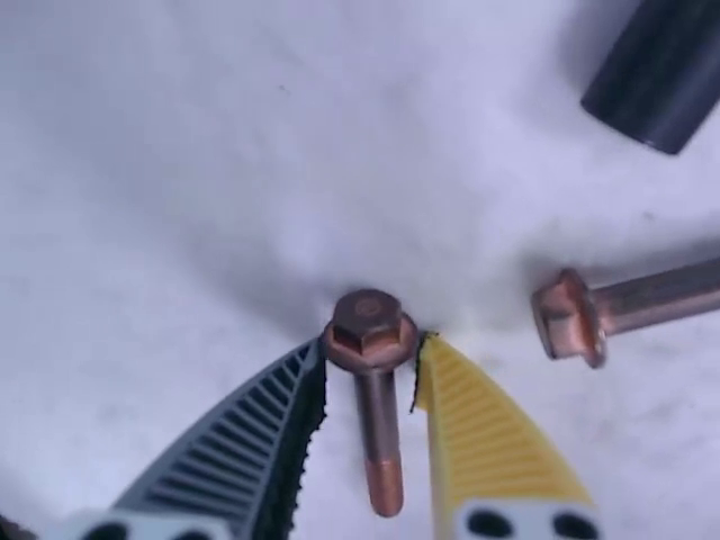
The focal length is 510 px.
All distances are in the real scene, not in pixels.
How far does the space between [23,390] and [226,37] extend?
0.11 meters

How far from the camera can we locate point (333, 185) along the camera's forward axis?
10.3 centimetres

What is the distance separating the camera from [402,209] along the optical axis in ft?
0.34

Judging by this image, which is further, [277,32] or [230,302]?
[230,302]

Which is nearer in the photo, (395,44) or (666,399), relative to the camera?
(395,44)

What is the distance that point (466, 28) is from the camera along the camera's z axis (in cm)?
8.7

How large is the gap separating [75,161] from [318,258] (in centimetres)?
5.4

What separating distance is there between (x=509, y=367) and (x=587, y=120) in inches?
2.26

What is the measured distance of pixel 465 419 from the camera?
9.7cm

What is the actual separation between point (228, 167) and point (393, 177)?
0.109 ft

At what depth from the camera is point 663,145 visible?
7.9 cm

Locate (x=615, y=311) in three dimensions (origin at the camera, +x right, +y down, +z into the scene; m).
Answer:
(0.048, 0.007, 0.096)

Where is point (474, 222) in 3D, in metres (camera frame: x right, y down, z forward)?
(0.023, -0.010, 0.103)

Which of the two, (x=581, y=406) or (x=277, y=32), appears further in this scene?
(x=581, y=406)

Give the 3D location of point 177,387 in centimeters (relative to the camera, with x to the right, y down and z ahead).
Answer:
(-4.8, 3.0, 13.3)

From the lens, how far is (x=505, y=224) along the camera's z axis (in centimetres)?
10.3

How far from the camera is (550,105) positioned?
3.61 inches

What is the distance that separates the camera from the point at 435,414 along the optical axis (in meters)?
0.10

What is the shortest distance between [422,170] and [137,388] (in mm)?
94

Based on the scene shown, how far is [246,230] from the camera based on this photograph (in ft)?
0.36

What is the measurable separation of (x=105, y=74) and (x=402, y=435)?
0.11 metres
